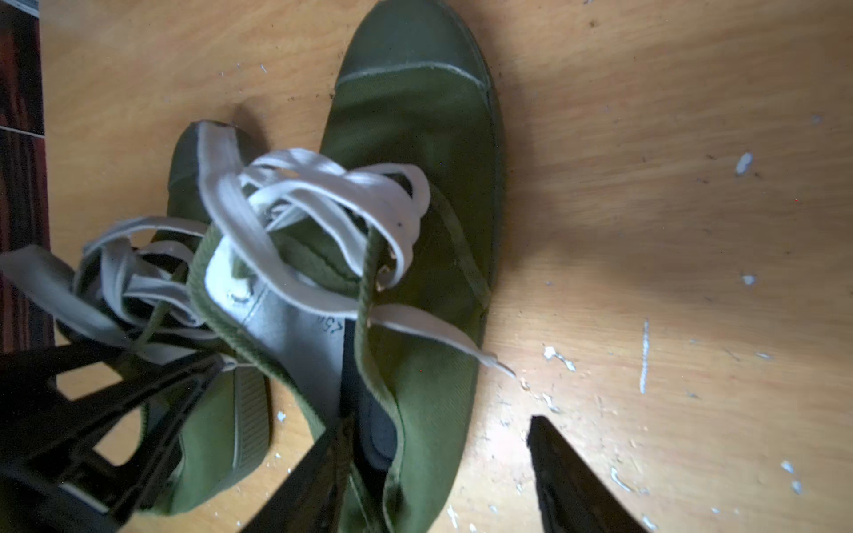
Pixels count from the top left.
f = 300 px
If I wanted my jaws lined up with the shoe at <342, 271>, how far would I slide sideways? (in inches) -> 1.2 inches to the left, more or less.
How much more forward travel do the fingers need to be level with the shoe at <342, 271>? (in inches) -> About 1.2 inches.
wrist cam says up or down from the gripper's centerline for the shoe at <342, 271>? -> Nudge it up.
